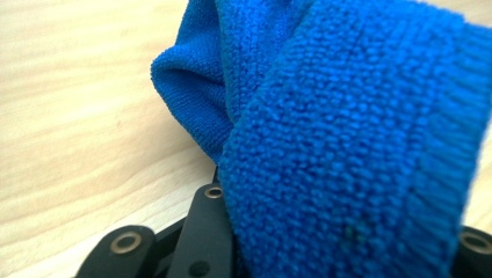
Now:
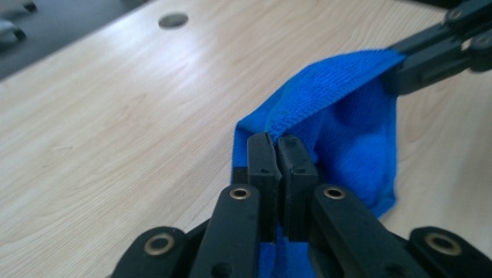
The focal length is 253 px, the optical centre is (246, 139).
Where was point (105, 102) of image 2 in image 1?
out of view
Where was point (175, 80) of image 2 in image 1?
out of view
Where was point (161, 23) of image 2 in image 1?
out of view
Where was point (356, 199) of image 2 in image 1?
on the gripper
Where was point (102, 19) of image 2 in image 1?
out of view
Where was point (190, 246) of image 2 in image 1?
on the gripper
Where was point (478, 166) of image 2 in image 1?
out of view
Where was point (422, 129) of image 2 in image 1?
out of view
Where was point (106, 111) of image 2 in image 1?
out of view
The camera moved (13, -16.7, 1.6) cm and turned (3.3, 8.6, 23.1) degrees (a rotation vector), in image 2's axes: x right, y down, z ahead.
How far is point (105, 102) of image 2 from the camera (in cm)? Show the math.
In image 1: out of view, so can't triangulate
Depth ≈ 30.9 cm
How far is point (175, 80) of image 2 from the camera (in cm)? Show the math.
In image 1: out of view, so can't triangulate
Depth ≈ 32.4 cm
